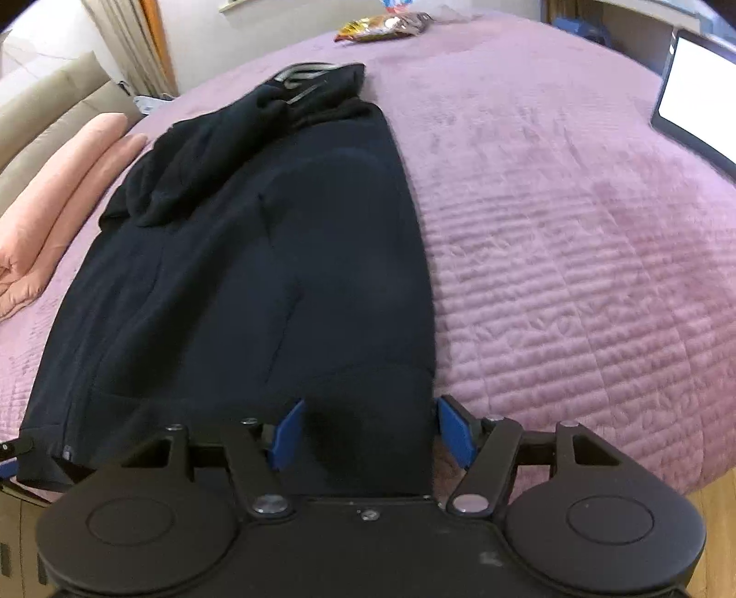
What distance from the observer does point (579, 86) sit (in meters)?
0.356

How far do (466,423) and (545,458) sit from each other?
2.8 centimetres

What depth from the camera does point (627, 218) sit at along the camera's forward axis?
207 millimetres

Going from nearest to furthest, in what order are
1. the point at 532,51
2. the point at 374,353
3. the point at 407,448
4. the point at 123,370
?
the point at 407,448
the point at 374,353
the point at 123,370
the point at 532,51

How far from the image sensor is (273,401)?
0.527 feet

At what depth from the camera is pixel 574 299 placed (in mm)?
178

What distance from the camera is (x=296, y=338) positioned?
0.179 meters

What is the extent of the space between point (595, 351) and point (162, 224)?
45.7 cm

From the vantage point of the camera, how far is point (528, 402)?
0.154m

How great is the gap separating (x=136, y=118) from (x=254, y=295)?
1.852 m

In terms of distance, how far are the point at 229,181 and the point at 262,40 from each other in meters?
1.918

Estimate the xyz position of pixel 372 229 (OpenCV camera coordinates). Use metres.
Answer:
(0.001, -0.064, 0.234)

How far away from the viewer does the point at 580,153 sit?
26.1cm

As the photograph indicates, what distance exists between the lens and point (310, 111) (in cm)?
38.7

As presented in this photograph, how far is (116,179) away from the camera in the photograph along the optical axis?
665mm

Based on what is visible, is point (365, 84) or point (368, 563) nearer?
point (368, 563)

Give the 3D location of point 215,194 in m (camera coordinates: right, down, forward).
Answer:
(-0.183, -0.149, 0.351)

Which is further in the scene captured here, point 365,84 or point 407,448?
point 365,84

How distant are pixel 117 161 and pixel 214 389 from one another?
90.2cm

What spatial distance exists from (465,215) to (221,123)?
14.99 inches

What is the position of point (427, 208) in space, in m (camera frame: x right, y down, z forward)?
(0.045, -0.090, 0.258)

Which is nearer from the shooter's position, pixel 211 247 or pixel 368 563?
pixel 368 563

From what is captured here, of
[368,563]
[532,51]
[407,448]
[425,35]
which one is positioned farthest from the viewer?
[425,35]
